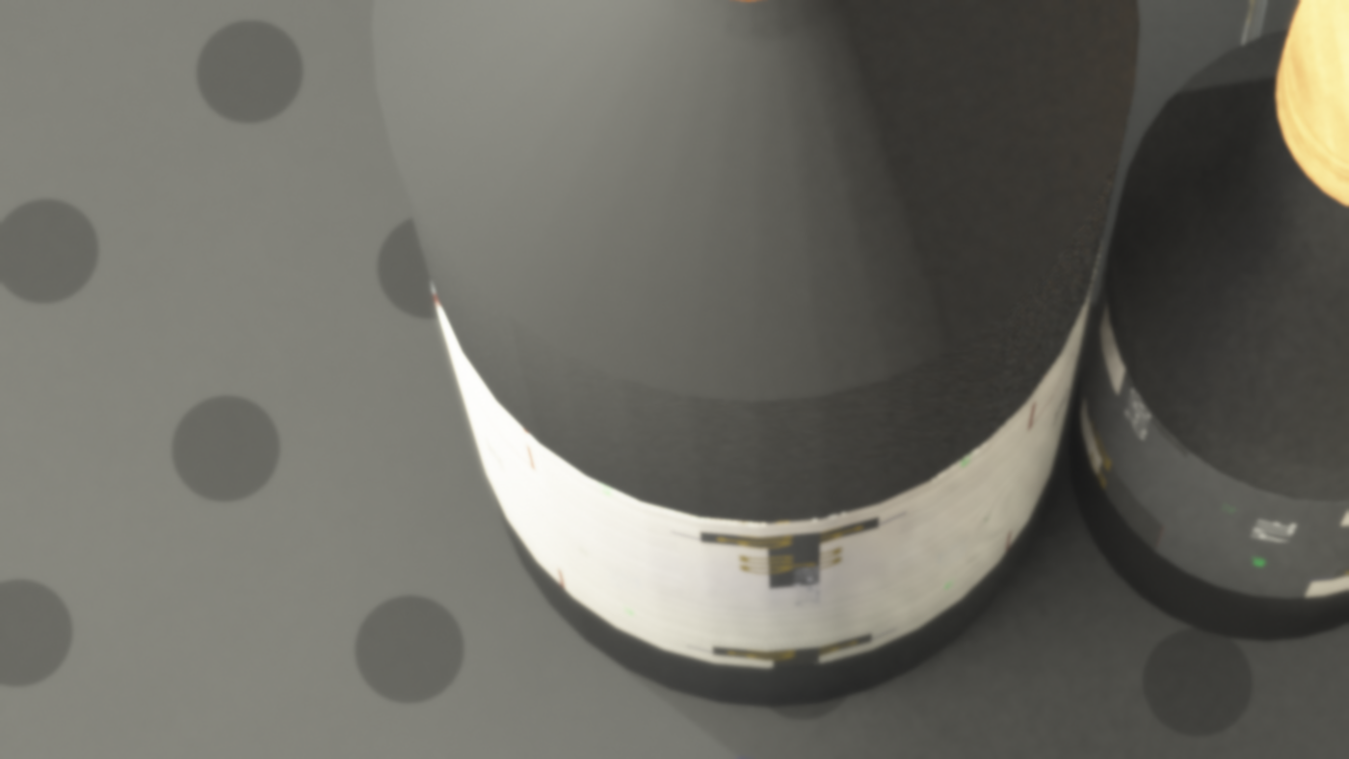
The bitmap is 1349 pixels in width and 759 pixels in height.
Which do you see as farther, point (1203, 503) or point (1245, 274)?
point (1203, 503)

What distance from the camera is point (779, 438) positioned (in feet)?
2.172

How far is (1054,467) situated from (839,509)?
0.545 feet

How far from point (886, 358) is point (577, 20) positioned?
0.193 ft

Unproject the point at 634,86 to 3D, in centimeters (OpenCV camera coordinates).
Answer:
(-0.4, -3.1, 60.4)

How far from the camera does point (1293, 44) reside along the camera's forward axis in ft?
2.125

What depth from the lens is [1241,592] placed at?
2.719 ft

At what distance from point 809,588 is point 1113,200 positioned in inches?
5.49

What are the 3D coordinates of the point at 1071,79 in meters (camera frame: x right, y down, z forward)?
(0.044, -0.034, 0.632)

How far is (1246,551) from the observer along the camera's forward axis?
0.797 m

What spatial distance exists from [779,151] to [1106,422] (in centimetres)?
19.9

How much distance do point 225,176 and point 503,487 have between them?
0.107 m

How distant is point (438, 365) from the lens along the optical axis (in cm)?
87.9

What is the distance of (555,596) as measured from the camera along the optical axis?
2.799ft

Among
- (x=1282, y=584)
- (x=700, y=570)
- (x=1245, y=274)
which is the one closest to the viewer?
(x=1245, y=274)

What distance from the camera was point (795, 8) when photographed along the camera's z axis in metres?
0.588

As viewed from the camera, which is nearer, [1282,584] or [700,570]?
[700,570]

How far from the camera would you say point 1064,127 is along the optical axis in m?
0.633

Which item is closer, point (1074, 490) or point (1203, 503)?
point (1203, 503)

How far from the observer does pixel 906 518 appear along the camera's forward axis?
73.4cm

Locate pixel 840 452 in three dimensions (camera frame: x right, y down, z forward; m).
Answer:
(0.020, 0.009, 0.675)

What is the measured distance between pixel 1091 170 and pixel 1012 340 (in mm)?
31

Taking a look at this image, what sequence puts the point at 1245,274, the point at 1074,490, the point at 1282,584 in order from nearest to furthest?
the point at 1245,274 < the point at 1282,584 < the point at 1074,490
